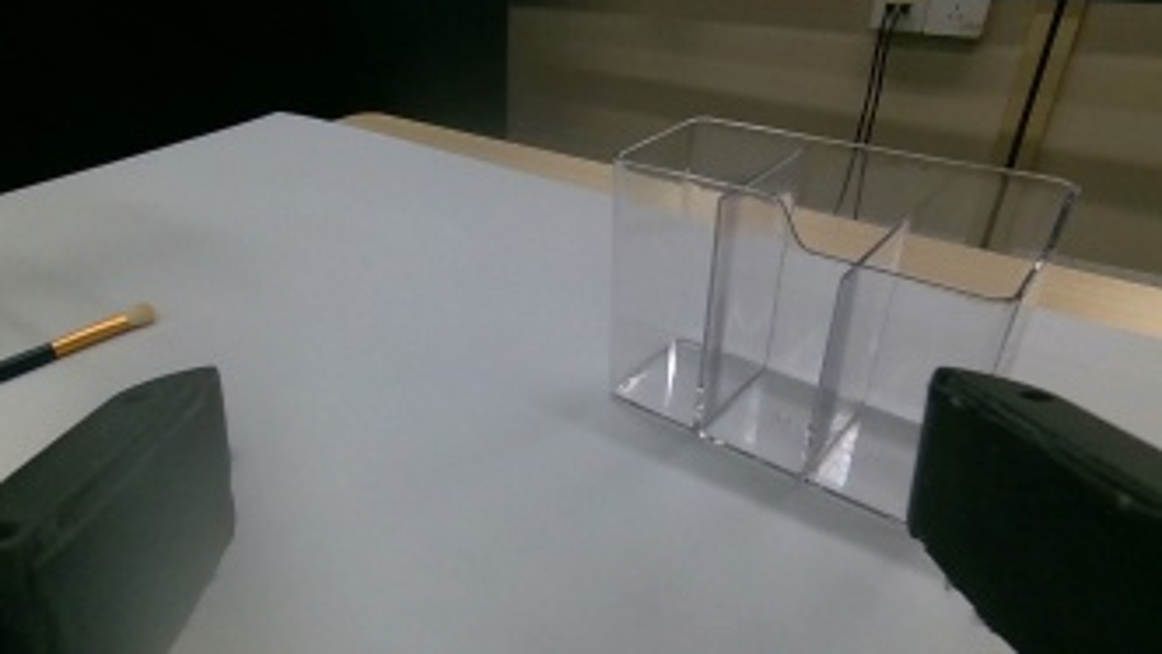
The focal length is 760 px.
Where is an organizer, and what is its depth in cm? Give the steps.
Pixel: (827, 260)
Endpoints: (613, 195), (1006, 362)
Size in the image = √((1006 − 613)² + (362 − 195)²) = 427 px
True size ≈ 12.8 cm
Depth = focal length × true size ÷ size in the image = 760 × 12.8 ÷ 427 = 22.8 cm
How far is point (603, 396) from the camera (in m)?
0.310
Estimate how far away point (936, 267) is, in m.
0.251
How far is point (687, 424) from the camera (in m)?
0.287
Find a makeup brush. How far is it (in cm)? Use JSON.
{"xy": [110, 327], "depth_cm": 36.9}
